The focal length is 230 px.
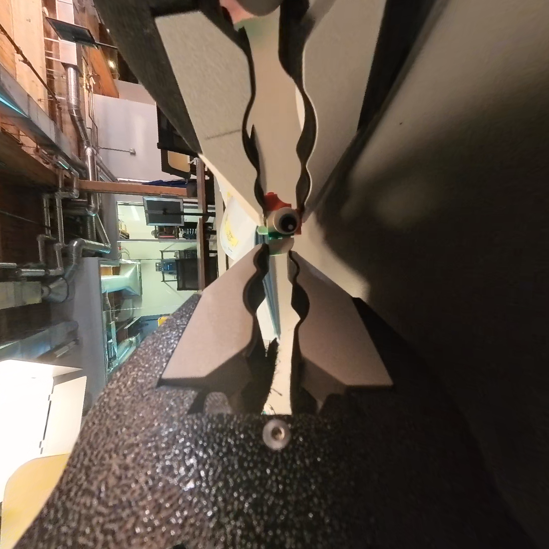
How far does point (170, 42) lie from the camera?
0.069 meters

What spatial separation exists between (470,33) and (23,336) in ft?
14.705

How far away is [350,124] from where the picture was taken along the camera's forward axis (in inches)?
3.81

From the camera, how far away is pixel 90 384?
432.1 centimetres

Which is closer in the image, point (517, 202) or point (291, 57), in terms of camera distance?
point (517, 202)

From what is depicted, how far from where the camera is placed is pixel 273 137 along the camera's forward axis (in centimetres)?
21.3

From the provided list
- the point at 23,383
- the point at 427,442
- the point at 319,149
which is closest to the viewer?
the point at 427,442

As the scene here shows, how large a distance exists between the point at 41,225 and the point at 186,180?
2.526m

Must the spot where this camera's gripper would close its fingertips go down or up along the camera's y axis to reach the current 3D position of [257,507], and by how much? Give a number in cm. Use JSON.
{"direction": "down", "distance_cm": 5.6}

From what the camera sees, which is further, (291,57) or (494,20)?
(291,57)

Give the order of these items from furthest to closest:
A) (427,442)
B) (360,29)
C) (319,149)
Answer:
1. (319,149)
2. (360,29)
3. (427,442)

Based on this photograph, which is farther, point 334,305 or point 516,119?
point 334,305

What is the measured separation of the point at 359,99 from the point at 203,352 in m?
0.109

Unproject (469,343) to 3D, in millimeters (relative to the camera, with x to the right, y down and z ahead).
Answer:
(60, 21, 71)

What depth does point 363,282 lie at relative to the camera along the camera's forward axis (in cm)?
11.2

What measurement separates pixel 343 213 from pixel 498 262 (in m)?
0.071

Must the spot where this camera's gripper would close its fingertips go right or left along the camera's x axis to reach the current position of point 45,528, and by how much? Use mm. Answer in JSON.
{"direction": "left", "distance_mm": 41}

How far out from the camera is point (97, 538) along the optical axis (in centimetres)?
3.7

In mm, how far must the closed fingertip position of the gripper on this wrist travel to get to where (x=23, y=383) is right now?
651

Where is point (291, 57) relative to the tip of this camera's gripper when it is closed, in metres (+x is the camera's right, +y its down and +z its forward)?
(0.006, -0.062, -0.070)

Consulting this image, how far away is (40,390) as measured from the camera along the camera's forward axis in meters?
0.561

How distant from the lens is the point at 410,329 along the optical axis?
89 millimetres

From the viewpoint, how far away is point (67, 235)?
4.398 m

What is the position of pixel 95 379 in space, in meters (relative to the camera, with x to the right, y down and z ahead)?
(-3.370, 1.983, 4.347)

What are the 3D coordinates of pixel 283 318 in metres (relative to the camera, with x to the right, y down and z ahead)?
(0.008, 0.040, 0.212)

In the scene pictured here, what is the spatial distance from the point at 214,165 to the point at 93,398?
5.901 m

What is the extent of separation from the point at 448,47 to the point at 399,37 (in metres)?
0.016
